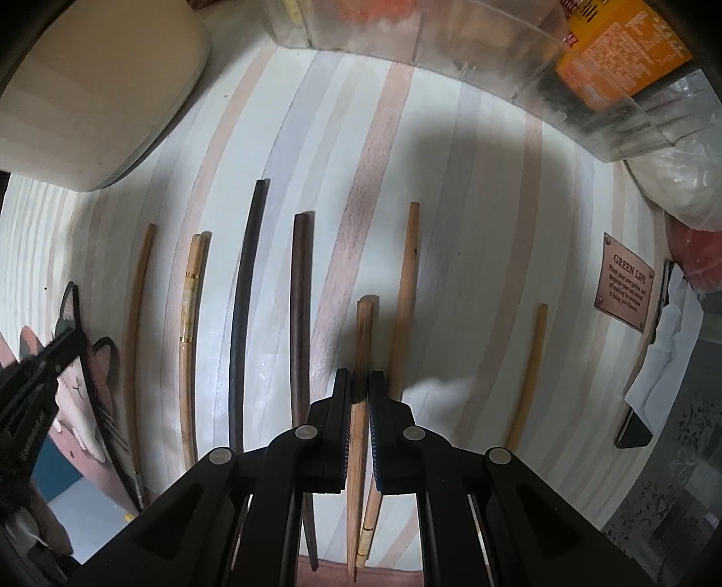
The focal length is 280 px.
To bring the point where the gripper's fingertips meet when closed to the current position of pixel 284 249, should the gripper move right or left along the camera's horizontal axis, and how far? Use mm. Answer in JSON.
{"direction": "left", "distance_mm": 38}

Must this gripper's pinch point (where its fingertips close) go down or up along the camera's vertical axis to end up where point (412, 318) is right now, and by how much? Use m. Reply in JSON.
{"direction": "up", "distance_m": 0.031}

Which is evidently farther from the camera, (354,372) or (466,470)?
(354,372)

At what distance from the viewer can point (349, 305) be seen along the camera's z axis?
5.06 inches

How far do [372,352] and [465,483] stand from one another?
7.7 centimetres

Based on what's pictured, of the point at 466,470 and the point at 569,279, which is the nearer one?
the point at 466,470

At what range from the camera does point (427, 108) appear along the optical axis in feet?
0.393

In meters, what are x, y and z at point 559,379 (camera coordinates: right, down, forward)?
(0.120, 0.045, 0.136)

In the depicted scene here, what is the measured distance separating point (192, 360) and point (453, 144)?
17.9 centimetres

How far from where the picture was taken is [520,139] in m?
0.122

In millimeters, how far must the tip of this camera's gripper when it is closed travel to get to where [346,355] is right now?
16

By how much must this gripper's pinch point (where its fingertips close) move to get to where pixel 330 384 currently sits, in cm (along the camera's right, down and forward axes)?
(-1.7, 0.1, 0.2)

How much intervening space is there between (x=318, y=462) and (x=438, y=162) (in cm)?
13.7

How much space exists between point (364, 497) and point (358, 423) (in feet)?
0.182

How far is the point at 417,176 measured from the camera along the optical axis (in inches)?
4.86

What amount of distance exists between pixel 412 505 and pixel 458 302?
126mm

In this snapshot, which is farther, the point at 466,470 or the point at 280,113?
the point at 280,113

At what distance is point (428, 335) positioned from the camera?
0.429 feet

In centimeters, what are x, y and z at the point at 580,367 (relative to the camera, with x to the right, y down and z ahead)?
(14.0, 4.0, 13.6)

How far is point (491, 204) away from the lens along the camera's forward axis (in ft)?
0.411

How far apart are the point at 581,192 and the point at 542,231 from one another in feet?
0.164

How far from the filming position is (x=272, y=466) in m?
0.060

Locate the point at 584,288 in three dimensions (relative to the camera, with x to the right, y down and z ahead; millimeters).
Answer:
(135, -11, 131)

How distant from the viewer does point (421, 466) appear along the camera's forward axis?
6.5 centimetres

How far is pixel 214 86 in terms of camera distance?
0.377 ft
